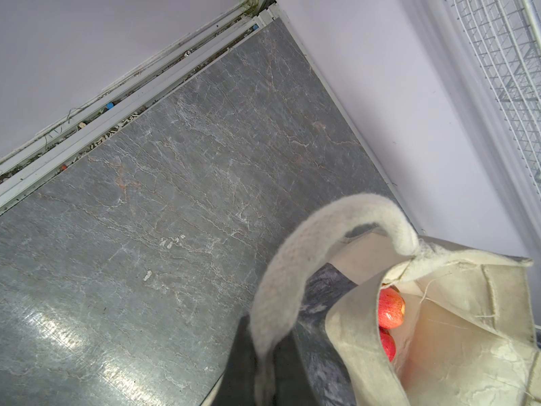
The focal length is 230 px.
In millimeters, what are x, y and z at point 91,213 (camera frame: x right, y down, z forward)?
(-240, 13, 292)

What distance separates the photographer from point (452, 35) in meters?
0.352

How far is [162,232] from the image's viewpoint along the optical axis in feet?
1.088

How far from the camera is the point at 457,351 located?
300 millimetres

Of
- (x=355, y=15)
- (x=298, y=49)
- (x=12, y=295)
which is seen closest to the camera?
(x=12, y=295)

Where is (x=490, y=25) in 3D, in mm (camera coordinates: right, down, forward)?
(289, -219, 312)

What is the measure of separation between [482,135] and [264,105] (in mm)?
386

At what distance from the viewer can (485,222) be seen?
52.5 cm

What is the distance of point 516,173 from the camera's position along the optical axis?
42.8 centimetres

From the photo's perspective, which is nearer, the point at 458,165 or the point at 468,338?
the point at 468,338

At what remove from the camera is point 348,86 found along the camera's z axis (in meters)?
0.496

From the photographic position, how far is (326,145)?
0.488 meters

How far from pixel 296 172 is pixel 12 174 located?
1.399ft

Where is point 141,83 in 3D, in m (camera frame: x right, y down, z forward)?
(-0.214, -0.185, 0.363)

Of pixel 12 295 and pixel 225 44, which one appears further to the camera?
pixel 225 44

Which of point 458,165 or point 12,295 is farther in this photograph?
point 458,165

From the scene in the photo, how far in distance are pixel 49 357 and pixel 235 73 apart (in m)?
0.461

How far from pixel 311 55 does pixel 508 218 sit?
0.513 metres

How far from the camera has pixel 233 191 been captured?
38.7 cm

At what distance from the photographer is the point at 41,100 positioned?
0.277m

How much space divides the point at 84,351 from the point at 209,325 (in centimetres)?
16.0

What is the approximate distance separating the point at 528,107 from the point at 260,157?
15.47 inches

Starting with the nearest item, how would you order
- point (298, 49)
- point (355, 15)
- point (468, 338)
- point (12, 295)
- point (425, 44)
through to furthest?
point (12, 295)
point (468, 338)
point (425, 44)
point (355, 15)
point (298, 49)
